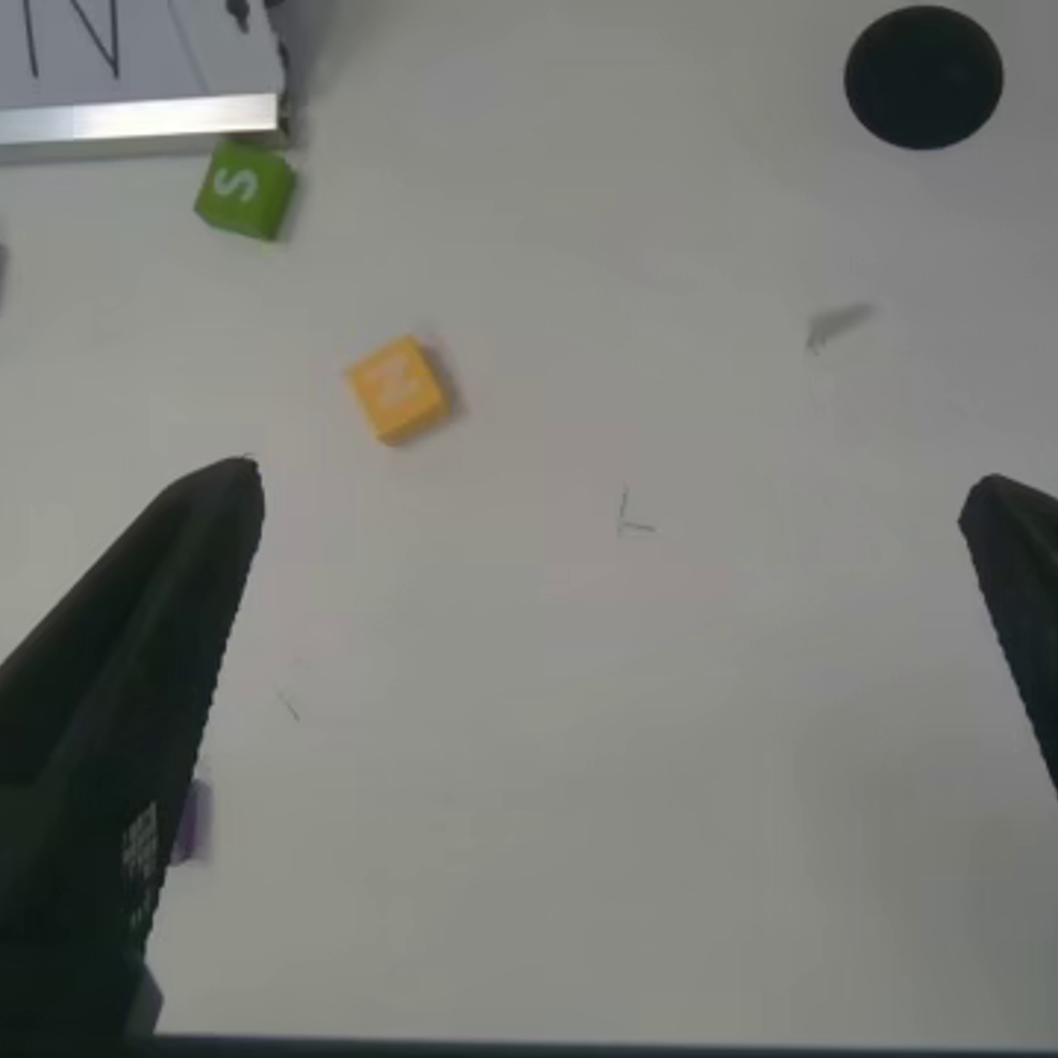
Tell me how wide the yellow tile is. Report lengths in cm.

2.9 cm.

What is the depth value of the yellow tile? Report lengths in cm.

35.5 cm.

